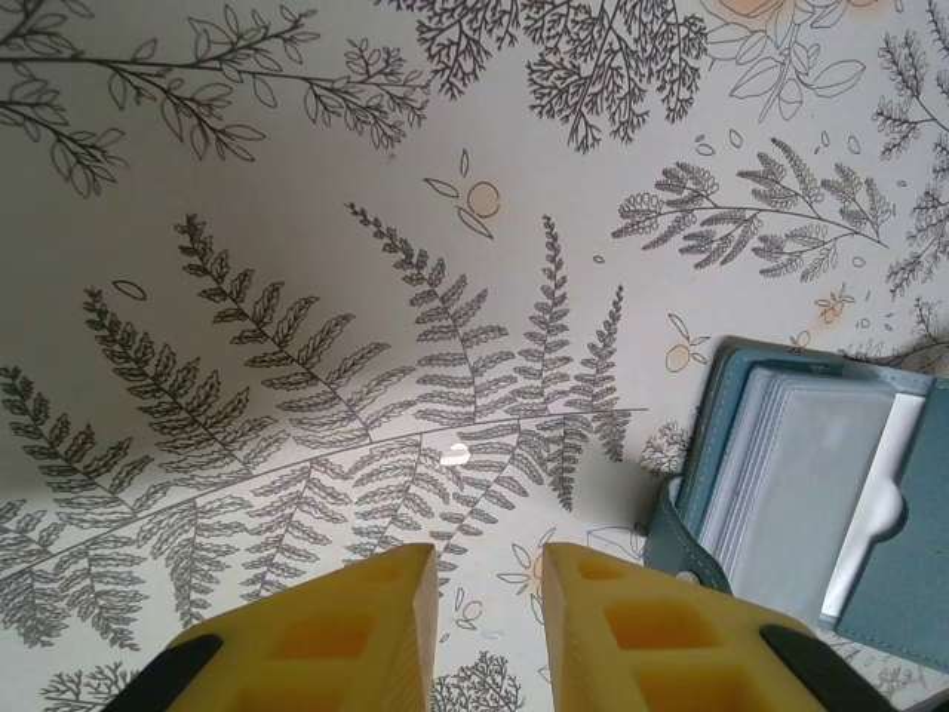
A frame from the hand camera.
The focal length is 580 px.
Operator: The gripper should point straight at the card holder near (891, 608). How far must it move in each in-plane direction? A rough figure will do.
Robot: I'd say 0.15 m right and 0.10 m down.
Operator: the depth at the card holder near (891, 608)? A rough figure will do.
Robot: Close to 0.21 m.
